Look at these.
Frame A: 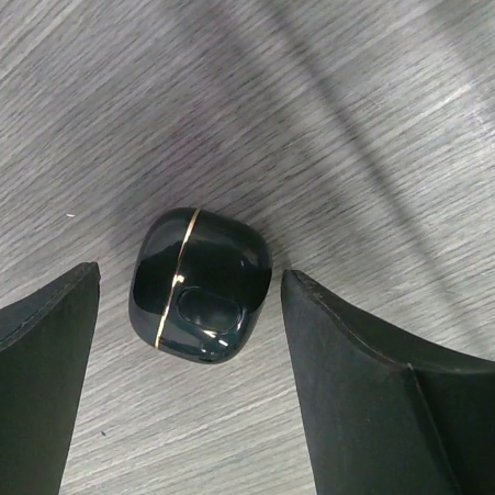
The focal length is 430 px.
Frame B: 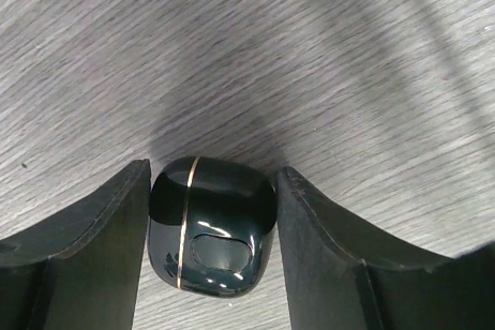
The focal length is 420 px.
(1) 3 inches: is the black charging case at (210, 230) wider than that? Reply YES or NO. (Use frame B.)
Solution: NO
